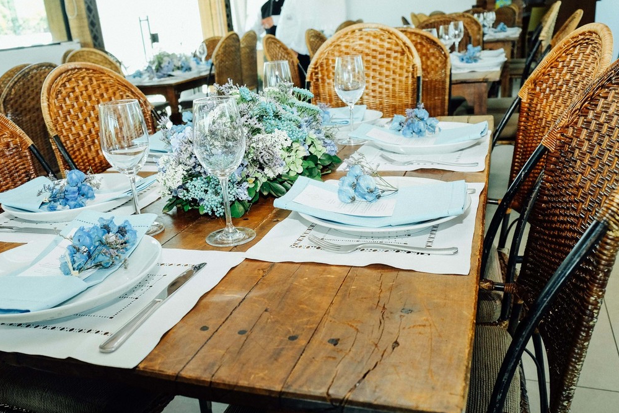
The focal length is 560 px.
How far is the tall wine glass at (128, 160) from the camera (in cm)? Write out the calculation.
Opposite edges: (126, 99), (149, 235)
True span ≈ 23.3 cm
Span in pixels = sqrt((149 - 126)^2 + (235 - 99)^2) = 138 px
Distance from the camera = focal length * true span / span in pixels = 560 * 23.3 / 138 = 94.6 cm
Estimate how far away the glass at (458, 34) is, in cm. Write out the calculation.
Opposite edges: (455, 21), (457, 51)
True span ≈ 17.7 cm
Span in pixels = sqrt((457 - 455)^2 + (51 - 21)^2) = 30 px
Distance from the camera = focal length * true span / span in pixels = 560 * 17.7 / 30 = 330.4 cm
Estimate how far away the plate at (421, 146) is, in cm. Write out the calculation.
Opposite edges: (375, 146), (488, 124)
True span ≈ 28.0 cm
Span in pixels = sqrt((488 - 375)^2 + (146 - 124)^2) = 115 px
Distance from the camera = focal length * true span / span in pixels = 560 * 28.0 / 115 = 136.3 cm
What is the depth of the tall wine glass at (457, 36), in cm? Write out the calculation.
Opposite edges: (453, 21), (457, 51)
True span ≈ 17.6 cm
Span in pixels = sqrt((457 - 453)^2 + (51 - 21)^2) = 30 px
Distance from the camera = focal length * true span / span in pixels = 560 * 17.6 / 30 = 328.5 cm
